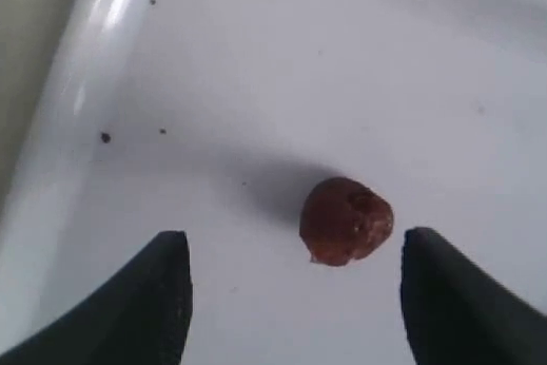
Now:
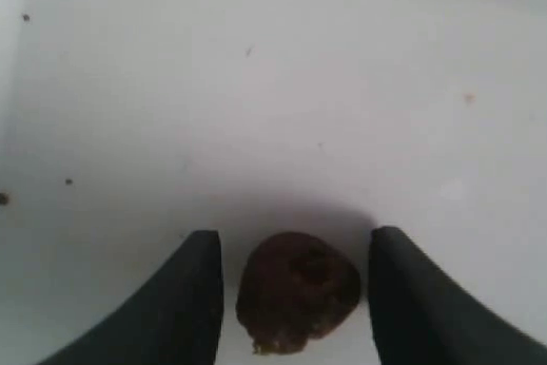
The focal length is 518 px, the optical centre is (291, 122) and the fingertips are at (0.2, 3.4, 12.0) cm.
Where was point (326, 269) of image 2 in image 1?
[370, 204]
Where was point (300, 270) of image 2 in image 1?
[352, 202]
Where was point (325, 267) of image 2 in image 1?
[370, 202]
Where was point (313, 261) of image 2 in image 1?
[361, 197]
